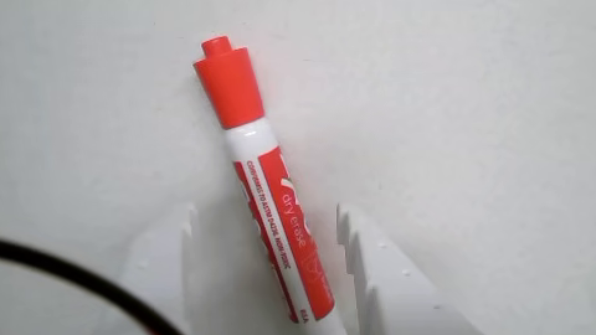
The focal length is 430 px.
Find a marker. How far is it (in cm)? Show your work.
Location: (226, 75)
Opposite edges: (249, 207), (296, 190)
Size in the image = √((296 − 249)² + (207 − 190)²) = 50 px
Physical size ≈ 1.7 cm
Distance = focal length × physical size ÷ size in the image = 430 × 1.7 ÷ 50 = 14.6 cm
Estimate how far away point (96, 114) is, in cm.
16.4
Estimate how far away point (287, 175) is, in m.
0.15
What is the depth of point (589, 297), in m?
0.16
